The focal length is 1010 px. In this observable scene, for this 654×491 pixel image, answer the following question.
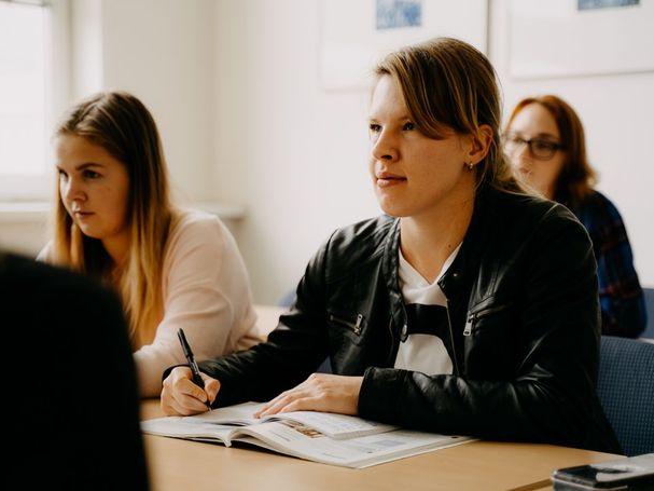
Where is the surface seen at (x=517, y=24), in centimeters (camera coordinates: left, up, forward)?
(-75, 86, 398)

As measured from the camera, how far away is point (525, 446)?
1565 millimetres

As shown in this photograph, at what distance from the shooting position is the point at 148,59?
15.0 feet

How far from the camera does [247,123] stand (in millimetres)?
4913

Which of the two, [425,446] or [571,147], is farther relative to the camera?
[571,147]

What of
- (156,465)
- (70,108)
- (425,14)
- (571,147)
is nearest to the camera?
(156,465)

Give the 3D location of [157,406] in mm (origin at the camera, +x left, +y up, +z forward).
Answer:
(318, -302, 1900)

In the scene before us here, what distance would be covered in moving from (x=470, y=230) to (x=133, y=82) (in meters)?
2.96

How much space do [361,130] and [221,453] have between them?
314 cm

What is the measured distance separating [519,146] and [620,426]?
168 cm

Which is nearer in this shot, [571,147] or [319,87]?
[571,147]

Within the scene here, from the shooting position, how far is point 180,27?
477 centimetres

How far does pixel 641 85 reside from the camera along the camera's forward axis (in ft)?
12.1

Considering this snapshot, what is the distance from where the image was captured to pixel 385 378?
1.65 metres

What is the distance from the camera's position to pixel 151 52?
4599 mm

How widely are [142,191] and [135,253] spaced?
0.50 feet

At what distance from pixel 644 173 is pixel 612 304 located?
0.73 metres

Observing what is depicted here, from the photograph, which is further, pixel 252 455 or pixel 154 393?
pixel 154 393

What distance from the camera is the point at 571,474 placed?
1.24 meters

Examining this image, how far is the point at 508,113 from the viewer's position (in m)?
4.00

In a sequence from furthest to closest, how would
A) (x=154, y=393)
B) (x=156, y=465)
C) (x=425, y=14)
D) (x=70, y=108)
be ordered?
(x=425, y=14)
(x=70, y=108)
(x=154, y=393)
(x=156, y=465)

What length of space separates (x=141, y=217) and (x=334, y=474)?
1243 mm

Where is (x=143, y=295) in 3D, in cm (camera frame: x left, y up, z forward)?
(44, -12, 240)
